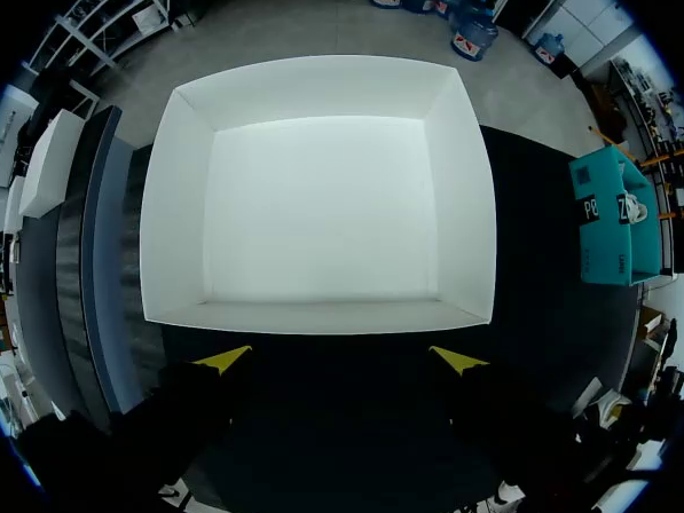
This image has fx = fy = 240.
The photo places the spot at column 468, row 271 at a depth of 256 mm.
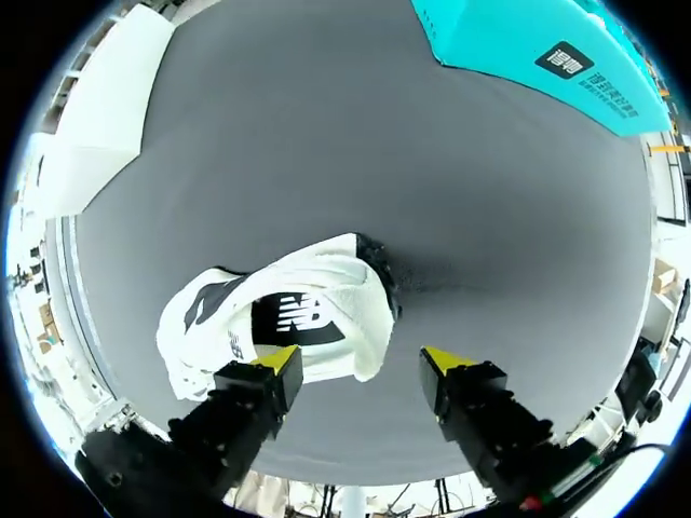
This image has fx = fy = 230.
The photo places the spot at column 454, row 149 at a depth of 176 mm.
